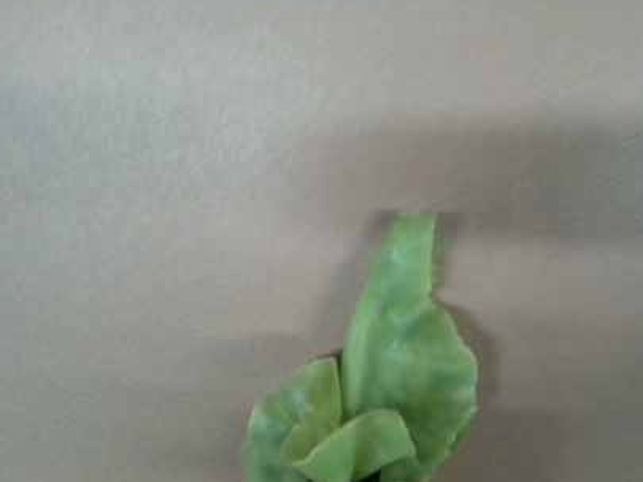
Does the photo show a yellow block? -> no
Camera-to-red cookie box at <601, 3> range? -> I can't find the red cookie box in this picture.
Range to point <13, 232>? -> 0.174 m
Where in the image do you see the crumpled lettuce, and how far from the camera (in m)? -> <397, 360>, 0.151 m
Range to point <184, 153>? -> 0.163 m
